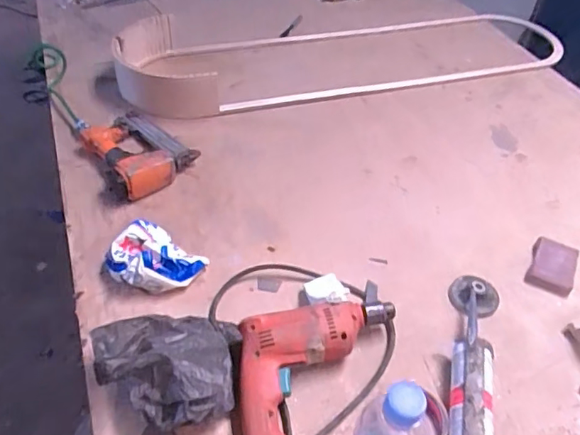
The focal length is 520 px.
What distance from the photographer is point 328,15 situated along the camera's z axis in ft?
4.660

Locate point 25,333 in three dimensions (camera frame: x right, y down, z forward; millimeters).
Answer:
(-787, 344, 1589)

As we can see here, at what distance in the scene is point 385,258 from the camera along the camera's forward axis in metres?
0.847

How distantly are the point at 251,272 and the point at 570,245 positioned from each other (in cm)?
54.0

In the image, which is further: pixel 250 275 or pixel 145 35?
pixel 145 35

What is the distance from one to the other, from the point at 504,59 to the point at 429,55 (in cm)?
19.6

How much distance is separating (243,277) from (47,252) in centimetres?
131.2

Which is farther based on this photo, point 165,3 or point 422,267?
point 165,3

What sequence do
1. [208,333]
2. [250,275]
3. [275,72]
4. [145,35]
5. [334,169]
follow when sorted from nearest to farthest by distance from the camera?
[208,333], [250,275], [334,169], [145,35], [275,72]

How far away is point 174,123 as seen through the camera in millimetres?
1059

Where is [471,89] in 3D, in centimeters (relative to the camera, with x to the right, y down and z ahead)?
(42.8, -30.3, 121.6)

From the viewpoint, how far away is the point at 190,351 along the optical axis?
63.6 centimetres

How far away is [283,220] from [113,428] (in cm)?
41.2

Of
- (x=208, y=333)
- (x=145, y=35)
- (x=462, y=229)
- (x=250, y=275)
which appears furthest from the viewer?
(x=145, y=35)

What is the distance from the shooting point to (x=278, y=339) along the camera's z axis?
0.666 metres

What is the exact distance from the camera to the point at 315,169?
1005 mm

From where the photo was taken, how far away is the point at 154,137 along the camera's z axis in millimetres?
997

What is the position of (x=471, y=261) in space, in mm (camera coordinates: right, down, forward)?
(296, 71, 844)

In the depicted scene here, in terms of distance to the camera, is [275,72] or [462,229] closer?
[462,229]

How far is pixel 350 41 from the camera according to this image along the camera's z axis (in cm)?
136.8

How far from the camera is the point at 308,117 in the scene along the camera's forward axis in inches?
43.74

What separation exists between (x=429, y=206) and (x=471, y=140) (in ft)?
0.768

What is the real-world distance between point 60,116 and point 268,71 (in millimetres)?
512
